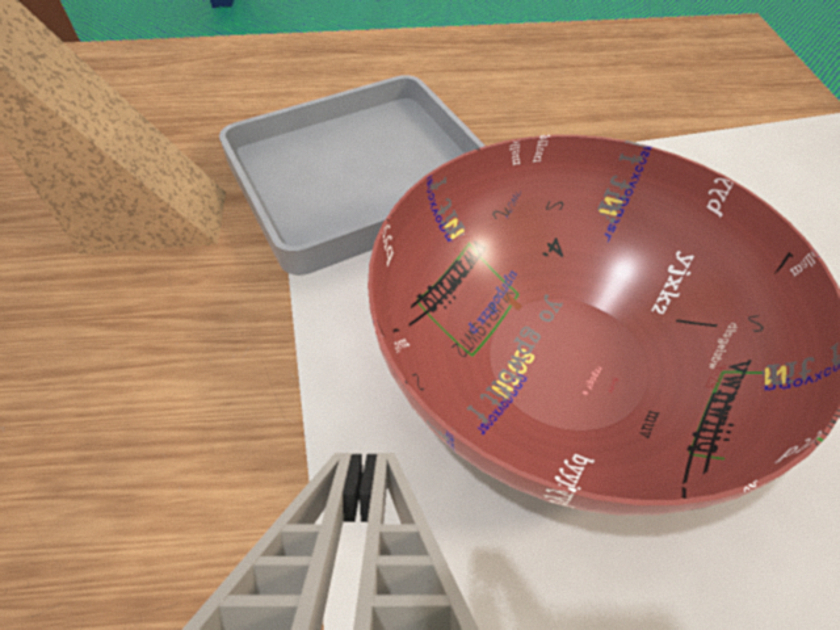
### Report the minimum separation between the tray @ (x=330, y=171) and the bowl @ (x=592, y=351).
about 40 mm

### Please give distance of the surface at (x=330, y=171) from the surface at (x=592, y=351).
about 244 mm

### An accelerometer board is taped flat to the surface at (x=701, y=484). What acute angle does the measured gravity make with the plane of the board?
about 38°

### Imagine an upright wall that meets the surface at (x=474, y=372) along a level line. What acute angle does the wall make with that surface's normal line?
about 28°

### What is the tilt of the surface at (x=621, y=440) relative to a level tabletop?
about 28°

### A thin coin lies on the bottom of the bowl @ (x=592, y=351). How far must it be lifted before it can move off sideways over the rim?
about 77 mm

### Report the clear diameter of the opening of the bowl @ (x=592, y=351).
about 225 mm

